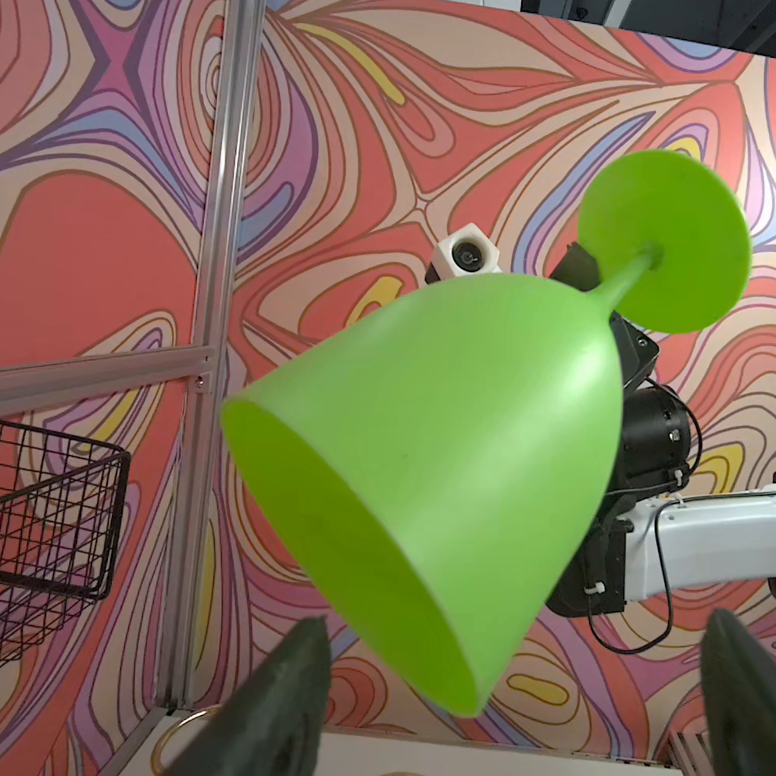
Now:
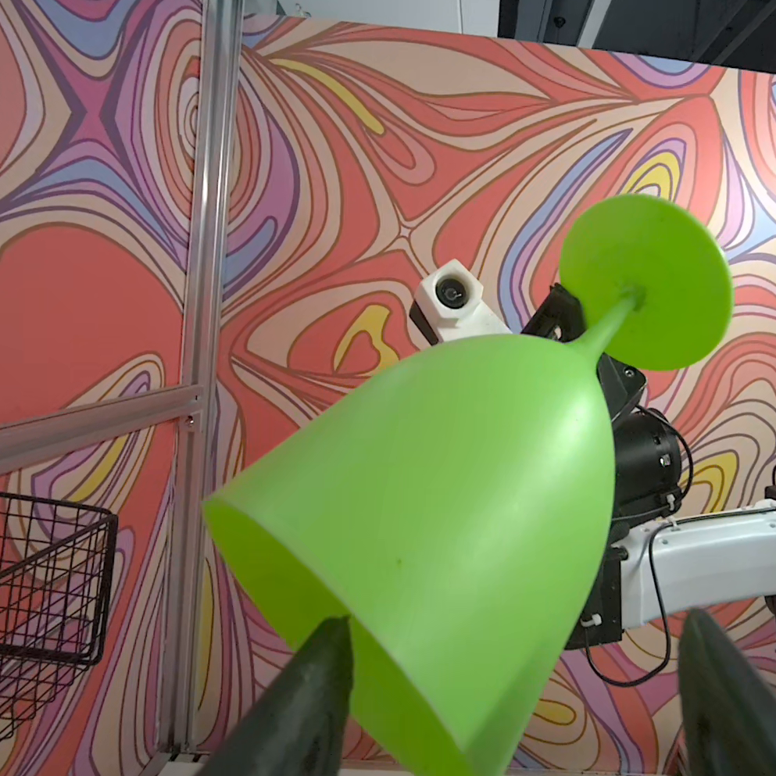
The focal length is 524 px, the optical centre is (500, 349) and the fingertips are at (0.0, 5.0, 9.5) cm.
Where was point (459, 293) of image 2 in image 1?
[475, 257]
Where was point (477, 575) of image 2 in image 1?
[481, 486]
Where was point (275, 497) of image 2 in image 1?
[293, 394]
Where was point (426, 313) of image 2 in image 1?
[441, 274]
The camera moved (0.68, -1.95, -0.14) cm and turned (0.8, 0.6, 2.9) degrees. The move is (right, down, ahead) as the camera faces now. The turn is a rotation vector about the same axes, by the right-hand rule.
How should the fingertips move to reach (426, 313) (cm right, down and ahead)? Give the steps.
In image 1: (441, 274)
Lens distortion: small, but non-square pixels can throw off triangulation
Depth by eye ≈ 32.0 cm
Right of the camera ≈ -4.5 cm
Down from the camera ≈ -2.0 cm
From the fingertips = (right, down, depth) − fingertips = (-4.5, -2.0, 32.0) − (0.0, 5.0, 9.5) = (-4.5, -7.0, 22.5) cm
If I closed now, would that point be between the fingertips? no
